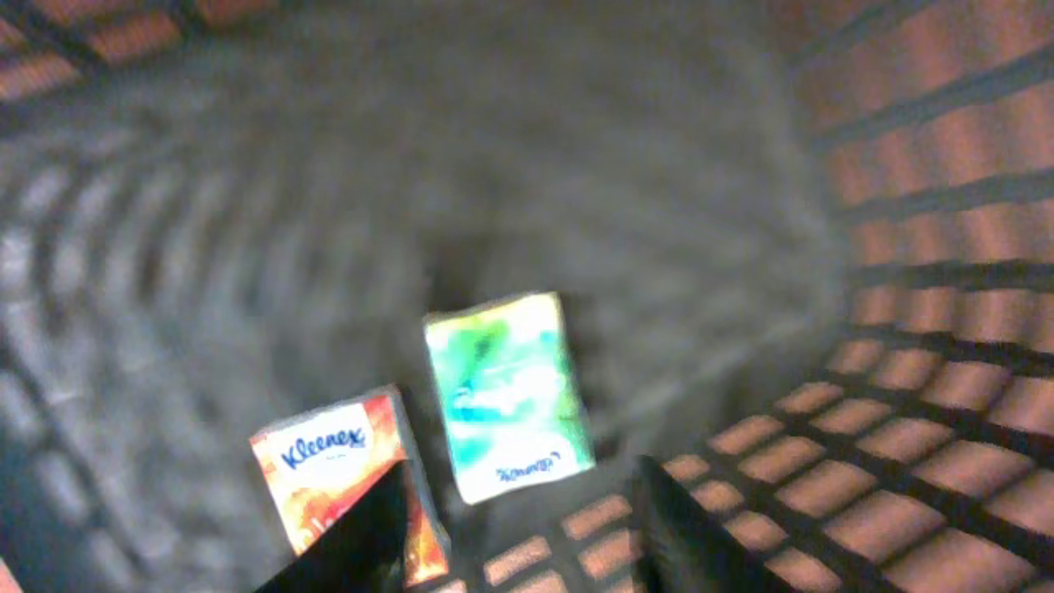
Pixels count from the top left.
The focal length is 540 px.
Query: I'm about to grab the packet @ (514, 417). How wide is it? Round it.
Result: Roughly 6 cm
